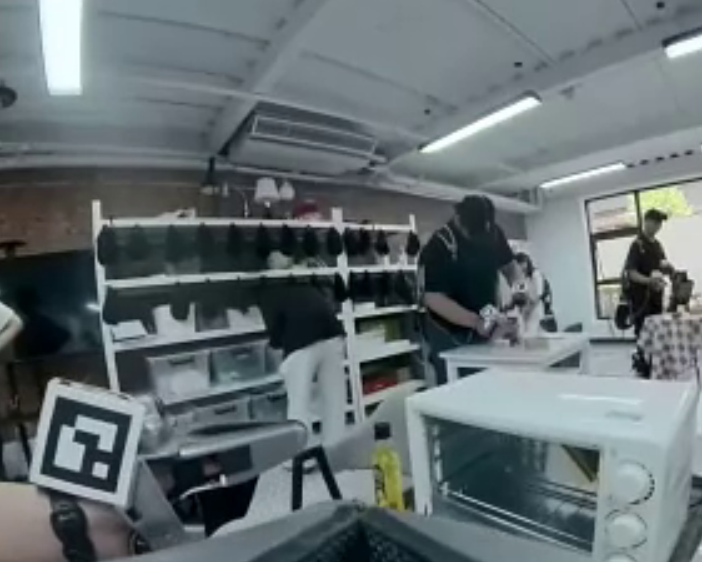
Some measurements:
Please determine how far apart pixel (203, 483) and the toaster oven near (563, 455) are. 0.62 m
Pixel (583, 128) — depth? 4.17 m
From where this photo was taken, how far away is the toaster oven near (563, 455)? 0.57 m
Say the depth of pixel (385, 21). 2.40 m
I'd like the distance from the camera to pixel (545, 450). 0.68 m
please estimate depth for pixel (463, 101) 3.62 m
